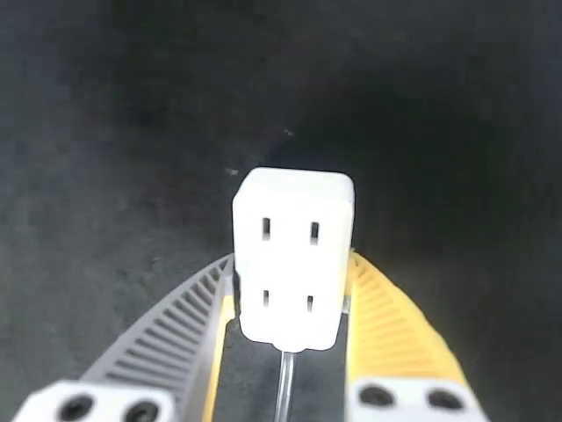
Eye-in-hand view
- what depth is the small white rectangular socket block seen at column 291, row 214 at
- 10.3 cm.
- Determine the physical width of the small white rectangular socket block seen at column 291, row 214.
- 3.1 cm.
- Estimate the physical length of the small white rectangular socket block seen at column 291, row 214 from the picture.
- 5.5 cm.
